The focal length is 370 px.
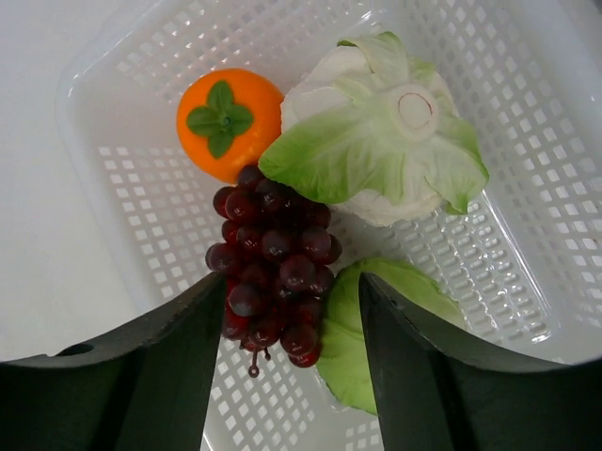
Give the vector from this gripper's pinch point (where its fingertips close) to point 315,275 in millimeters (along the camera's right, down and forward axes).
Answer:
(12, 8, 70)

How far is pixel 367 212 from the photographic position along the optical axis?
0.210m

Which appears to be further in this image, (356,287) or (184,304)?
(356,287)

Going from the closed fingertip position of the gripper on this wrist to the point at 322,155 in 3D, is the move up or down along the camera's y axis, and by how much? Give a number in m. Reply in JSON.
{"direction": "up", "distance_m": 0.058}

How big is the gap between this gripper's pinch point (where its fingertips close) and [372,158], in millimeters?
81

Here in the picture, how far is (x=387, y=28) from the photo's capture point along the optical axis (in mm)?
273

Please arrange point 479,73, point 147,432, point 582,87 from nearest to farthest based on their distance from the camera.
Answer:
point 147,432 < point 582,87 < point 479,73

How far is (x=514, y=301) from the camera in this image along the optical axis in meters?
0.260

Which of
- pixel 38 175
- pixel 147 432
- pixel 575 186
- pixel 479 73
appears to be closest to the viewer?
pixel 147 432

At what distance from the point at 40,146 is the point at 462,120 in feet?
1.305

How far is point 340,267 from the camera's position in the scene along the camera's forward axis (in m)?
0.291

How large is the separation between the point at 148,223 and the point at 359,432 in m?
0.220

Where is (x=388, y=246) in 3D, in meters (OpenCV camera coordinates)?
(0.066, 0.014, 0.281)

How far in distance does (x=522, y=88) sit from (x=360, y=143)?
0.091m

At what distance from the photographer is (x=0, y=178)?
393 mm

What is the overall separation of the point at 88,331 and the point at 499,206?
1.290 ft

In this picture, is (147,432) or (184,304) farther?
(184,304)

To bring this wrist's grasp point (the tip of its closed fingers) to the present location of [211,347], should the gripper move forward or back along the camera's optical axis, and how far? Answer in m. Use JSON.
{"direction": "back", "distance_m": 0.025}

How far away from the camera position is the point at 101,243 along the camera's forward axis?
36.2 cm

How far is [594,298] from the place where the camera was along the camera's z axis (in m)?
0.216

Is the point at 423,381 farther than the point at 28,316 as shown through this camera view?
No

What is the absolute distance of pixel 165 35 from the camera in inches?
9.01

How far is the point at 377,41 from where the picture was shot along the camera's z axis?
21.8cm

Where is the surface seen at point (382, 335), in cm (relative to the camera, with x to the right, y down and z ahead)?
(2.5, 3.3, 11.3)

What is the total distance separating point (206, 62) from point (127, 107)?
6.4cm

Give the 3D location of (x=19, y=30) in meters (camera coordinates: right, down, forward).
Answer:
(-0.290, -0.204, 0.376)

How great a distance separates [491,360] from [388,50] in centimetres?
19.5
